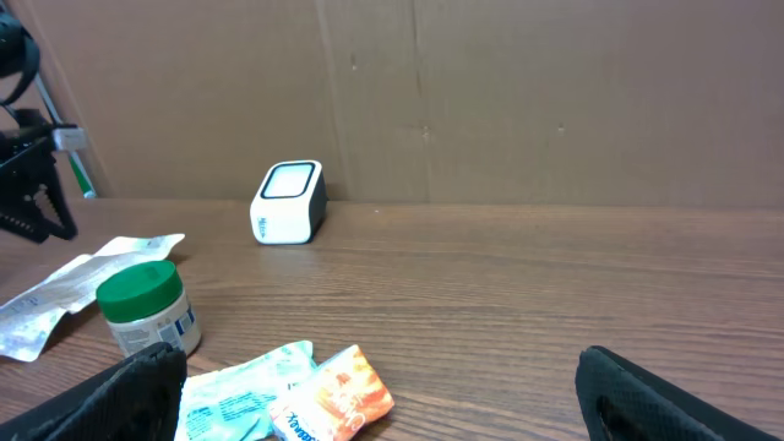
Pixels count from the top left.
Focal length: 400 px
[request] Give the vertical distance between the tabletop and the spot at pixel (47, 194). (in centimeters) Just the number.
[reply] 15
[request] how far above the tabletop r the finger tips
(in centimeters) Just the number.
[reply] 19
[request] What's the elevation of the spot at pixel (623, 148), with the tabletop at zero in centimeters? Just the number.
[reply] 8
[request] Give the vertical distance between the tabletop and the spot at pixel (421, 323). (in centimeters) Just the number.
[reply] 0
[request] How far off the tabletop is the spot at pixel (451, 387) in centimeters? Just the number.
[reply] 0
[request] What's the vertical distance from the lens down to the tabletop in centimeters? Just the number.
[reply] 26
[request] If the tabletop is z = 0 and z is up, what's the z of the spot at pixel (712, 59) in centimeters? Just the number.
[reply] 19
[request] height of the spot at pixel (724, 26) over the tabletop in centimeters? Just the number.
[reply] 22
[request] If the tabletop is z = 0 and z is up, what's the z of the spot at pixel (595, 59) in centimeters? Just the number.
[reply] 20
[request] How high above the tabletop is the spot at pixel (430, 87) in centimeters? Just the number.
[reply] 18
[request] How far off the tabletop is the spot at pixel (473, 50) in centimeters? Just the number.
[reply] 22
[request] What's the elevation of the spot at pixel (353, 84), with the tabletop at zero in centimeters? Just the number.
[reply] 19
